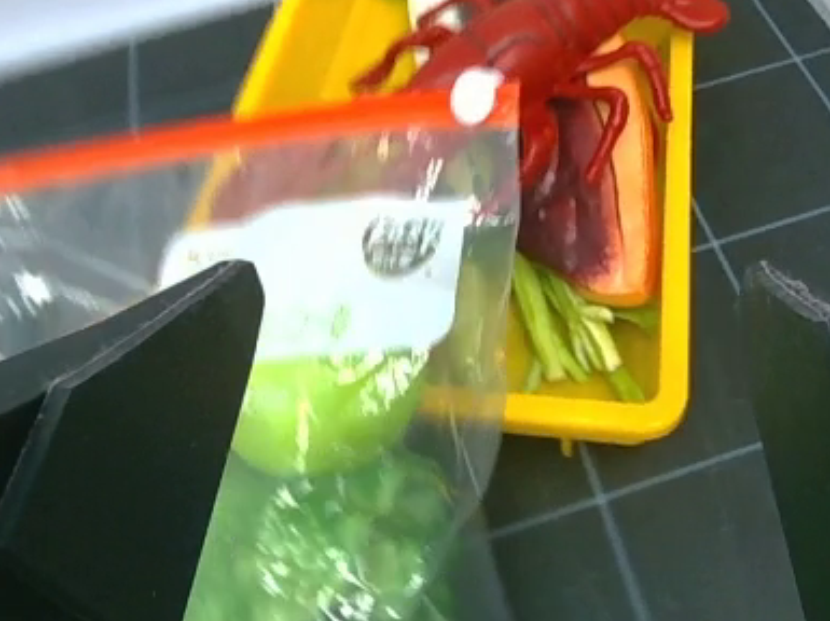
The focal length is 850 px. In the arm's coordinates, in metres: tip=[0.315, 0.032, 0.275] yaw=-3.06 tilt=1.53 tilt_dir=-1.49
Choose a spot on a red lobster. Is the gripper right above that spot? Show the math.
Red lobster: pixel (542, 35)
Spot straight below the gripper: (565, 611)
Error right in the picture ≈ 0.003 m
Error up in the picture ≈ 0.234 m
Picture right, in the arm's axes = (cos(yaw), sin(yaw)) = (cos(-3.06), sin(-3.06)) = (-0.997, -0.082)
Picture up, in the arm's axes = (-sin(yaw), cos(yaw)) = (0.082, -0.997)
Move = error right × picture right + error up × picture up = 0.003 × (-0.997, -0.082) + 0.234 × (0.082, -0.997) = (0.016, -0.234) m
Target = tip + move = (0.315, 0.032) + (0.016, -0.234) = (0.331, -0.202) m
Distance to move = √(0.016² + (-0.234)²) = 0.235 m
Lined up (within 0.02 m)? 0.235 ≥ 0.02, so no
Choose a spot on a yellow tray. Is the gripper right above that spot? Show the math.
Yellow tray: pixel (330, 29)
Spot straight below the gripper: (565, 611)
Error right in the picture ≈ -0.138 m
Error up in the picture ≈ 0.343 m
Picture right, in the arm's axes = (cos(yaw), sin(yaw)) = (cos(-3.06), sin(-3.06)) = (-0.997, -0.082)
Picture up, in the arm's axes = (-sin(yaw), cos(yaw)) = (0.082, -0.997)
Move = error right × picture right + error up × picture up = -0.138 × (-0.997, -0.082) + 0.343 × (0.082, -0.997) = (0.166, -0.331) m
Target = tip + move = (0.315, 0.032) + (0.166, -0.331) = (0.481, -0.299) m
Distance to move = √(0.166² + (-0.331)²) = 0.370 m
Lined up (within 0.02 m)? 0.370 ≥ 0.02, so no
